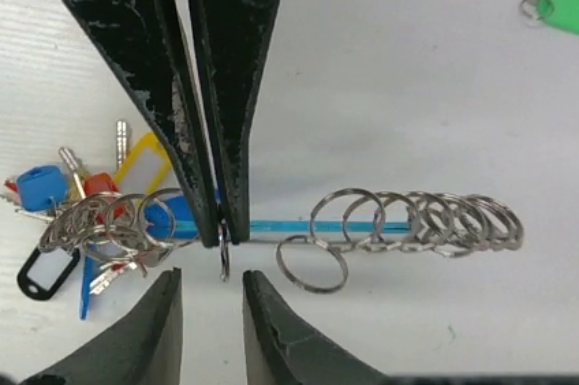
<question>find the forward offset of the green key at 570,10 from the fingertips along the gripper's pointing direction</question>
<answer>20.2 centimeters.</answer>
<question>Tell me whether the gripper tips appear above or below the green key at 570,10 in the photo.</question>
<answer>Below.</answer>
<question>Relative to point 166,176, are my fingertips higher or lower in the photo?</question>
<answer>Lower.</answer>
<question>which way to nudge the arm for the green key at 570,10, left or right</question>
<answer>Right.</answer>
